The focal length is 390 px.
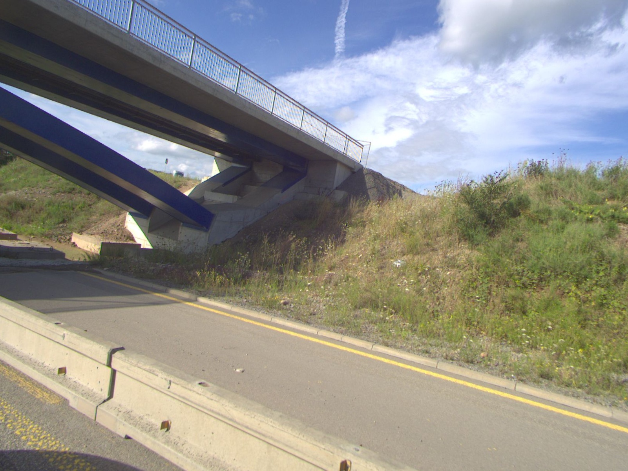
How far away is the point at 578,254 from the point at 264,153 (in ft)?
60.6

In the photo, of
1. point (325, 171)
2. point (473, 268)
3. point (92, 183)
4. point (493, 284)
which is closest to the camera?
point (493, 284)

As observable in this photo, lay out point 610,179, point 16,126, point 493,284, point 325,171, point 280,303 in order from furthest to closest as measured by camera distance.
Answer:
point 325,171, point 16,126, point 610,179, point 493,284, point 280,303

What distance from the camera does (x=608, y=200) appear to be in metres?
10.5

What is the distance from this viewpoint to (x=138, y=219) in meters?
23.6

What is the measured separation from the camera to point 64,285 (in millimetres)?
7982

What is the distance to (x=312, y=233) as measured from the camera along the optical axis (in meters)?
19.2

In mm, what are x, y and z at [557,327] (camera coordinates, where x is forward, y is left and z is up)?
(6761, -4369, -1589)

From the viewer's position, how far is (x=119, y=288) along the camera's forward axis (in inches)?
331

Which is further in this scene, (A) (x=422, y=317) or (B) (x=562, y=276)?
(B) (x=562, y=276)

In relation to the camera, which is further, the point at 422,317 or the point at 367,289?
the point at 367,289

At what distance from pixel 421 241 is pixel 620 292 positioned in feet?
15.4

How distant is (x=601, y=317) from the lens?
7380 millimetres

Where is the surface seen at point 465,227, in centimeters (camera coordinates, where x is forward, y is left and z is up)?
(1101, -436, 23)

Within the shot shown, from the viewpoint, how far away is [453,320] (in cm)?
758

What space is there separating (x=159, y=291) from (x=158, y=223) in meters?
16.1

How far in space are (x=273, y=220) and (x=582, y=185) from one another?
573 inches

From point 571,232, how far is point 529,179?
12.6ft

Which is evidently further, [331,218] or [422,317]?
[331,218]

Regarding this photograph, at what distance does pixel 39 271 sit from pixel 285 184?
17133mm

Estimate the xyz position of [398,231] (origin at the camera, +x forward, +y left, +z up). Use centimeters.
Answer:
(1385, -306, 14)

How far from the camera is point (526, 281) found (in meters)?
8.90

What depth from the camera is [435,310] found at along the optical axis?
8723 millimetres
